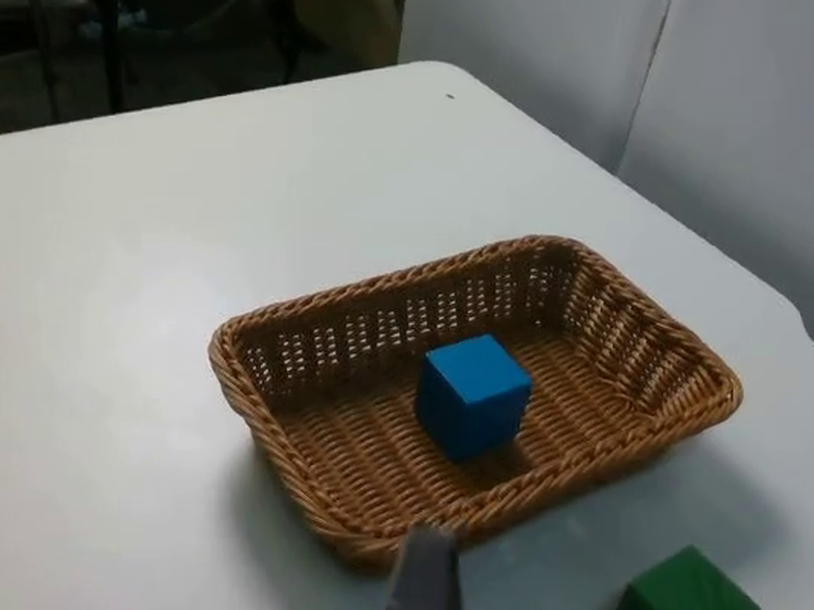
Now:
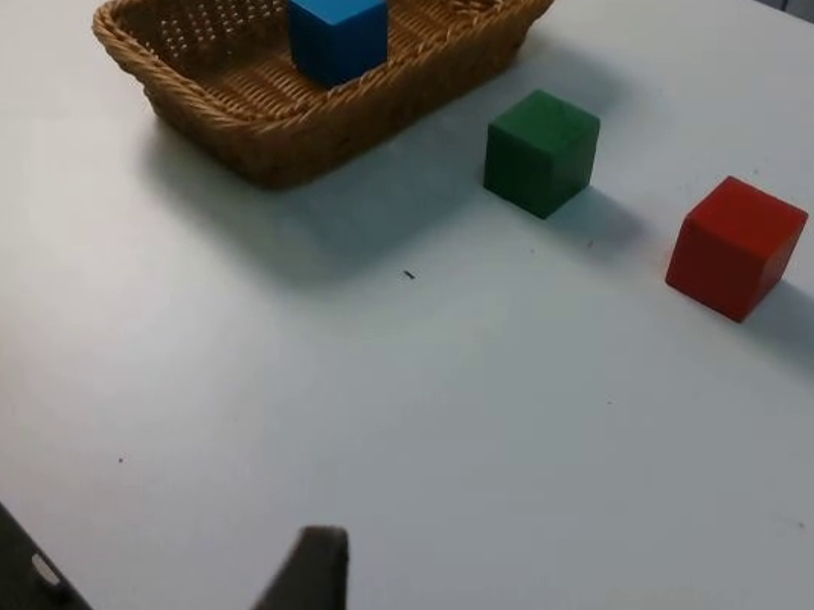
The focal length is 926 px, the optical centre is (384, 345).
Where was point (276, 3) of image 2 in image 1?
[410, 333]
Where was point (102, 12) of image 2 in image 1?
[224, 333]
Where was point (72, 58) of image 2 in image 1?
[181, 343]
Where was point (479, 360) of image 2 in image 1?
out of view
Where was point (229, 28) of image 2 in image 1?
[353, 353]
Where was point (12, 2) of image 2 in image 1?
[137, 257]
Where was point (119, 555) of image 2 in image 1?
out of view
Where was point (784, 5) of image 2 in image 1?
out of view
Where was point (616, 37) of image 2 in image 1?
[777, 450]
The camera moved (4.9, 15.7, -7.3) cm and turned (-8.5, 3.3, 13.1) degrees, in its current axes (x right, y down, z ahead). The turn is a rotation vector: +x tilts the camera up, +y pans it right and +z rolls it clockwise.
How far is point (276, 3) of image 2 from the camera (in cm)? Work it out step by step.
Match in image 1: (410, 333)
Lens distortion: small
With the camera's turn undone = (410, 333) rotated by (8.5, -3.3, -13.1) degrees = (338, 196)
Disparity in y = 196 - 3 = 193 px
Pixels from centre = 196 - 345 = -149 px
Depth = (focal length × move down - pixels from centre × move ahead) / disparity = (926 × 15.7 - (-149) × (-7.3)) / 193 = (14538.2 - 1087.7) / 193 = 13450.5 / 193 = 69.7 cm
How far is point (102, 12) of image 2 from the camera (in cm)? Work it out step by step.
Match in image 1: (224, 333)
Lens distortion: small
With the camera's turn undone = (224, 333) rotated by (8.5, -3.3, -13.1) degrees = (153, 238)
Disparity in y = 238 - 12 = 226 px
Pixels from centre = 238 - 345 = -107 px
Depth = (focal length × move down - pixels from centre × move ahead) / disparity = (926 × 15.7 - (-107) × (-7.3)) / 226 = (14538.2 - 781.1) / 226 = 13757.1 / 226 = 60.9 cm
